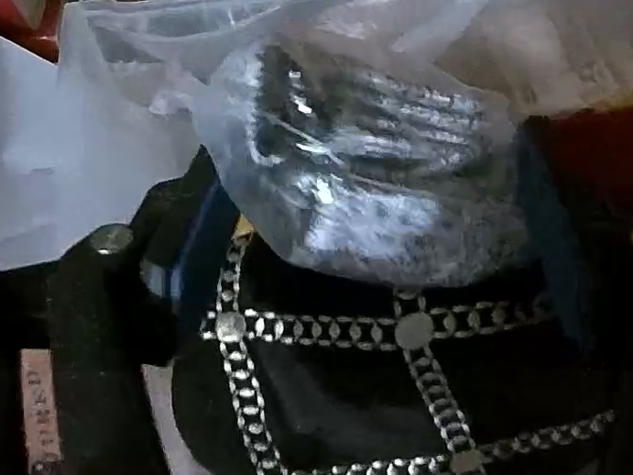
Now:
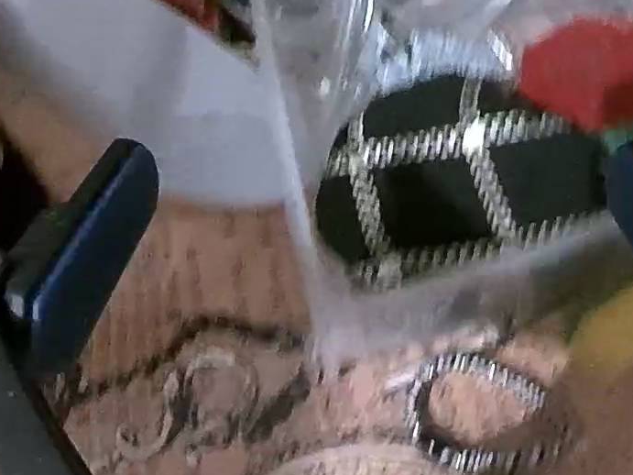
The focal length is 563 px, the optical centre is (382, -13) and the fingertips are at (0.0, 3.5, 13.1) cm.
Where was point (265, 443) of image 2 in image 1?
out of view
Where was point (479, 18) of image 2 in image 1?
[445, 20]
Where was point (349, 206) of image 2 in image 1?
[220, 386]
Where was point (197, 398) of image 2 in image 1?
out of view
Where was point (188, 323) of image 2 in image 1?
[35, 471]
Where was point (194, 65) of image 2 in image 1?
[20, 103]
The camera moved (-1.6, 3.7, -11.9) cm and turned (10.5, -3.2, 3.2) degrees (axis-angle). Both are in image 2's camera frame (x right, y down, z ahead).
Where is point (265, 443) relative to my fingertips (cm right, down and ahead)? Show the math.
In image 1: out of view, so can't triangulate
Estimated depth: about 15.5 cm
Right of the camera: about -4.4 cm
Down from the camera: about 16.9 cm
Offset = (right, down, depth) - fingertips = (-4.4, 16.9, 15.5) - (0.0, 3.5, 13.1) = (-4.4, 13.4, 2.4) cm
Would the fingertips close on that exact spot? no
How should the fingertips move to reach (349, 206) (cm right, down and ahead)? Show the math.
In image 1: (220, 386)
Lens distortion: too large to triangulate
Estimated depth: about 20.8 cm
Right of the camera: about -1.3 cm
Down from the camera: about 8.5 cm
Offset = (right, down, depth) - fingertips = (-1.3, 8.5, 20.8) - (0.0, 3.5, 13.1) = (-1.3, 5.0, 7.7) cm
Would the fingertips close on that exact spot? no
